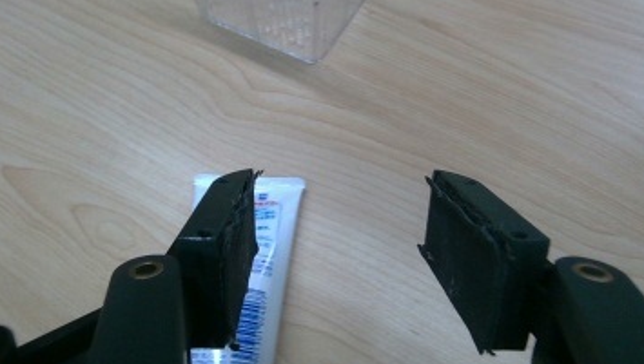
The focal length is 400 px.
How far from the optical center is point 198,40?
266mm

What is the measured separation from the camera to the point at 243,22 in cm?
25.6

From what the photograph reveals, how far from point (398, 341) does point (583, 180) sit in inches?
5.45

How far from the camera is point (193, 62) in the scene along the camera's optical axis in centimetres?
25.8

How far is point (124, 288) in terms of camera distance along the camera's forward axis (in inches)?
2.44

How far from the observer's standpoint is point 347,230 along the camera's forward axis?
0.694ft

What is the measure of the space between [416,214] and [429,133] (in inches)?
2.08

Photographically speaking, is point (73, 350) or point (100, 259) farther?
point (100, 259)

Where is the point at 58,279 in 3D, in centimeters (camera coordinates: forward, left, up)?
(20.0, 13.7, -5.1)

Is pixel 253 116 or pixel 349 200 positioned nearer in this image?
pixel 349 200

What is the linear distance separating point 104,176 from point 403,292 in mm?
179

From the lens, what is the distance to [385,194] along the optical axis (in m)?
0.220

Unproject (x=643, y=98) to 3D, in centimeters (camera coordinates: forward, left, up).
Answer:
(24.7, -19.7, 5.1)

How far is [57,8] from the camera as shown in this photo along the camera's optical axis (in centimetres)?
28.0

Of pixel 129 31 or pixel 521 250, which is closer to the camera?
pixel 521 250

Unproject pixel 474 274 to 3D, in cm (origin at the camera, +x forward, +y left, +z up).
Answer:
(8.1, -3.1, -1.9)

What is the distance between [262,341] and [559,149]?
196 mm

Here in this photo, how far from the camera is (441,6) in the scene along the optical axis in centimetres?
27.9

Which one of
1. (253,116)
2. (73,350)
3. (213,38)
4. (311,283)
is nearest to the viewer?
(73,350)

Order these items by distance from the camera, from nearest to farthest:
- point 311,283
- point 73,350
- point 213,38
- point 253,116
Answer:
point 73,350 → point 311,283 → point 253,116 → point 213,38

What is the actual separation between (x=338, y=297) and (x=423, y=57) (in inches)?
6.47

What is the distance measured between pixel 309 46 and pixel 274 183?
3.72 inches

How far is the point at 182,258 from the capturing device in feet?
0.232
